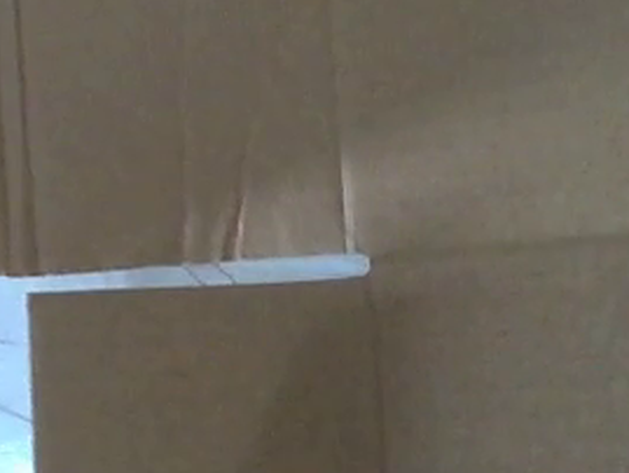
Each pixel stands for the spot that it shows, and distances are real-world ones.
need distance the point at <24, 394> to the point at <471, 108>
8.8 cm
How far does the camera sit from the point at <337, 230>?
About 14.8 cm from the camera.
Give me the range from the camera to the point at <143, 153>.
Roughly 15.4 cm.
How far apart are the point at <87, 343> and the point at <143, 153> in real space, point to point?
The distance is about 3.6 cm.
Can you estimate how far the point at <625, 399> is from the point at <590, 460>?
Around 1.0 cm, point to point.
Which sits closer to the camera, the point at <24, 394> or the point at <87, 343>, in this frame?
The point at <87, 343> sits closer.
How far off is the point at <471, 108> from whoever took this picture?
Roughly 14.5 cm.
